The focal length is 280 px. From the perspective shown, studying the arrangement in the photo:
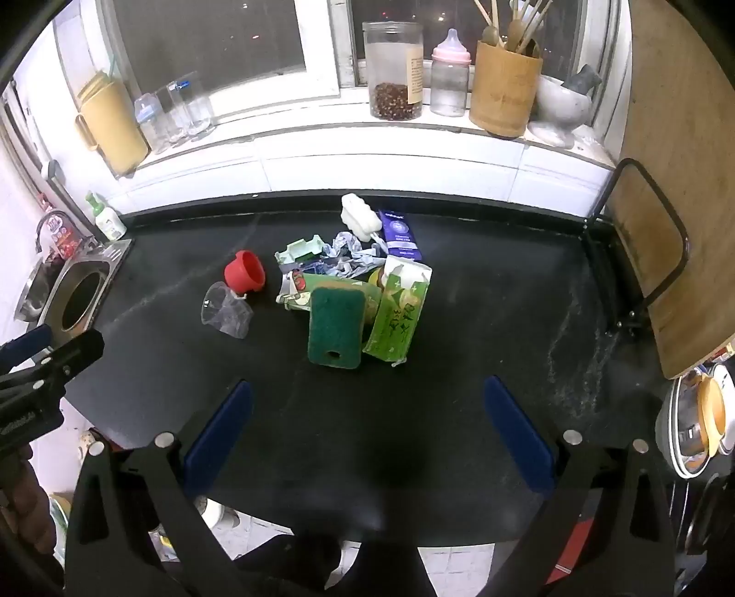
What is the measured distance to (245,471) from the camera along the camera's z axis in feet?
0.948

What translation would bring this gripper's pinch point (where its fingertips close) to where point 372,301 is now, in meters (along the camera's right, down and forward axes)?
(0.002, -0.037, 0.203)

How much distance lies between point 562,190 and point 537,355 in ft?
0.984

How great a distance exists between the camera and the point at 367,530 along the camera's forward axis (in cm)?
25.0

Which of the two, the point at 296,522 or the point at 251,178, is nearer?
the point at 296,522

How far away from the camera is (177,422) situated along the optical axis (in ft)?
1.048

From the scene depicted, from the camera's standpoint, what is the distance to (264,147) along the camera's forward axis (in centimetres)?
41.0

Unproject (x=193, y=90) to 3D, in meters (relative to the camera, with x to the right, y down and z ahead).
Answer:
(-0.348, -0.419, 0.355)

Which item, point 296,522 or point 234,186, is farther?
point 234,186

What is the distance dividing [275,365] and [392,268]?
204 millimetres

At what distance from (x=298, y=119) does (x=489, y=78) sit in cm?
30.7

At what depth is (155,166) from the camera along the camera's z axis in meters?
0.428

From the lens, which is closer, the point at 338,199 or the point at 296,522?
the point at 296,522

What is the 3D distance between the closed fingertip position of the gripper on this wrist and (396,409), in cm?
22.0

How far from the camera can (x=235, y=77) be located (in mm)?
353

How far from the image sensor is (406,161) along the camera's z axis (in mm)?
415

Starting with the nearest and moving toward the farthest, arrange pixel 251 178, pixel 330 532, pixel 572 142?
pixel 330 532 → pixel 572 142 → pixel 251 178

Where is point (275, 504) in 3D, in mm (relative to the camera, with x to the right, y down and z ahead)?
(-116, 250, 268)

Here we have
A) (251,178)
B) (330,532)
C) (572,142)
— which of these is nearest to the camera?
(330,532)

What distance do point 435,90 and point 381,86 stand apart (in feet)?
0.281

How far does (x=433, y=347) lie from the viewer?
36.3cm

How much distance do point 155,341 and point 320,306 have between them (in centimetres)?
33.7

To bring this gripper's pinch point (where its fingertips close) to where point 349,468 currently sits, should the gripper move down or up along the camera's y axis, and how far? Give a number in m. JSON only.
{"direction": "down", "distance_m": 0.161}

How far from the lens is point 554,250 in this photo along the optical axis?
437 millimetres

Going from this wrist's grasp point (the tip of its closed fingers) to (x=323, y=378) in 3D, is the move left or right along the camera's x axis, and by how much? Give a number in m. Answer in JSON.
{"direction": "left", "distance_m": 0.061}

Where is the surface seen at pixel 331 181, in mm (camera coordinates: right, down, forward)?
(-68, -215, 469)

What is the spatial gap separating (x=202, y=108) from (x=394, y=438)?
0.675m
